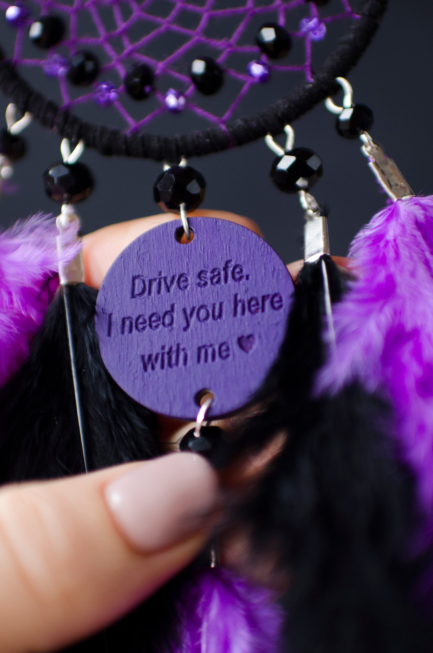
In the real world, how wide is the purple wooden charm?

3.0 centimeters

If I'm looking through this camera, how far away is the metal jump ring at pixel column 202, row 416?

11.7 centimeters

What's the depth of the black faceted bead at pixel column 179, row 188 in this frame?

12.8 centimeters

